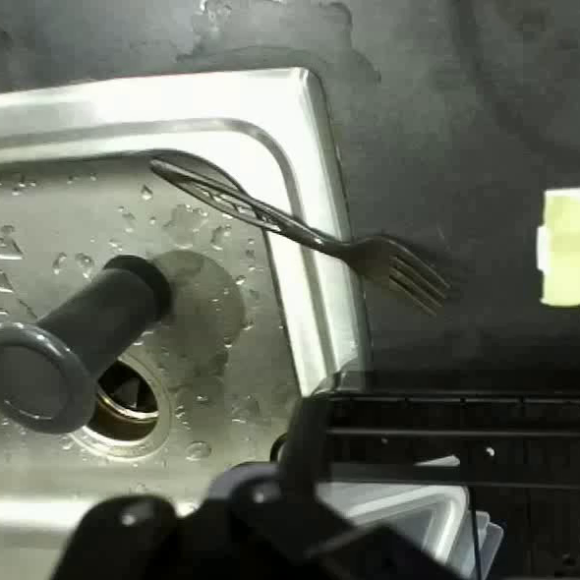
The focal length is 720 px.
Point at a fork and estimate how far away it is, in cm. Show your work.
Pixel: (377, 257)
Edges: (207, 176), (447, 294)
Size in the image = sqrt((447 - 207)**2 + (294 - 176)**2) = 267 px
True size ~ 12.9 cm
Depth = focal length * true size / size in the image = 720 * 12.9 / 267 = 34.8 cm
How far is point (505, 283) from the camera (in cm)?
34.0
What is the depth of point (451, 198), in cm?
32.6
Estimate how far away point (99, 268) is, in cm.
53.4
